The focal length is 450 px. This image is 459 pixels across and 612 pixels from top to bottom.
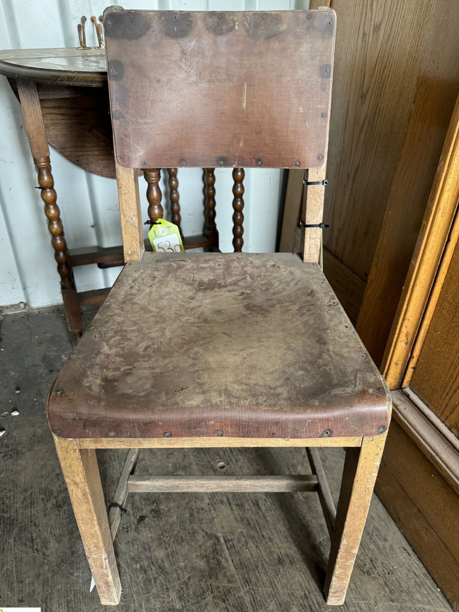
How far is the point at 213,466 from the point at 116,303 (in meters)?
0.58

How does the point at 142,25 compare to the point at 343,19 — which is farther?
the point at 343,19

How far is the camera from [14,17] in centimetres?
136

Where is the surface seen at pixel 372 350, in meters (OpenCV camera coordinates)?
(0.35, 0.11, 1.11)

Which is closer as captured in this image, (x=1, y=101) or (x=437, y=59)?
(x=437, y=59)

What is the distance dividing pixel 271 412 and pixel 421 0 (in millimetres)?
977

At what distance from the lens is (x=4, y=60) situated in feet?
3.56

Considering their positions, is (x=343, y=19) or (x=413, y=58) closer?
(x=413, y=58)

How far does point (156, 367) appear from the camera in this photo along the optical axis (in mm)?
653

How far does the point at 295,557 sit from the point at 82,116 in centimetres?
126

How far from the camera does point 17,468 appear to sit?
115 centimetres

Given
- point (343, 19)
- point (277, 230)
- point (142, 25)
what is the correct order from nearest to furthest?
1. point (142, 25)
2. point (343, 19)
3. point (277, 230)

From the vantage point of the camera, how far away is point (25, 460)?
46.3 inches

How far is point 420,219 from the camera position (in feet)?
2.96

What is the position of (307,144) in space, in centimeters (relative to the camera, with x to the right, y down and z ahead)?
(16, -32, 91)

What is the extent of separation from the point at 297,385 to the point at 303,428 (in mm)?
57

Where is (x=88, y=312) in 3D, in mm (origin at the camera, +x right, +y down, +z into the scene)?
(-563, 25, 1825)

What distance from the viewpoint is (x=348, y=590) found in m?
0.90

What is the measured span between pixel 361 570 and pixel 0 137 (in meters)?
1.61

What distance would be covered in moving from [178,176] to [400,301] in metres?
1.10

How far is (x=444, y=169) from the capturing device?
0.78 m

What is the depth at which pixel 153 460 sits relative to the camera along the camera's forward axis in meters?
1.19

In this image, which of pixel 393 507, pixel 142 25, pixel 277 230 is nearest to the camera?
pixel 142 25
